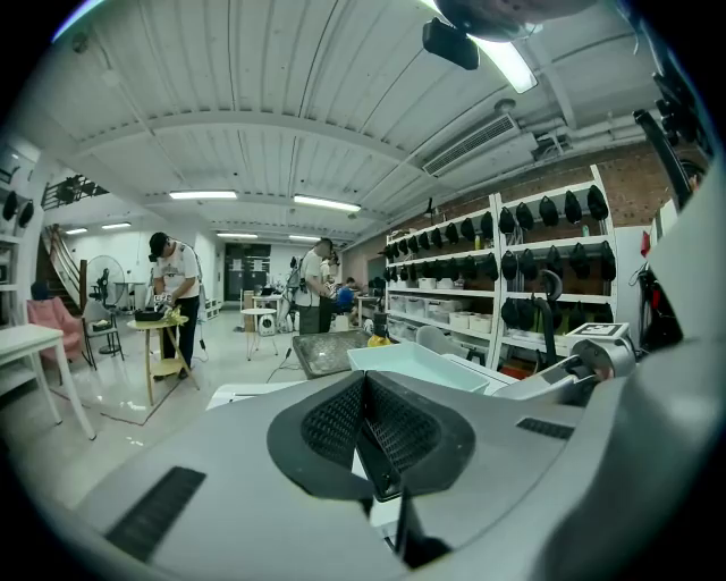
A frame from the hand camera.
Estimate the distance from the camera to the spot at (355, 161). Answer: about 236 centimetres
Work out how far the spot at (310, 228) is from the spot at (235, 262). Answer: about 261 centimetres
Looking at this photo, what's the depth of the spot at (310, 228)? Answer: about 514 centimetres
